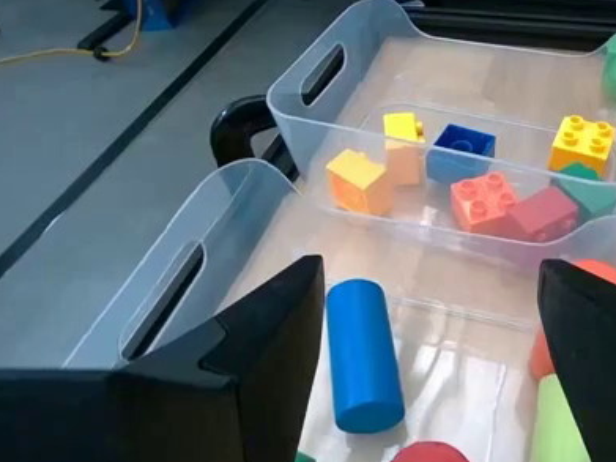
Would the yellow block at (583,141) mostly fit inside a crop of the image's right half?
yes

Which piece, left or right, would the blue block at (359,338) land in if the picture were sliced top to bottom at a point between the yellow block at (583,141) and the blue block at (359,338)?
left

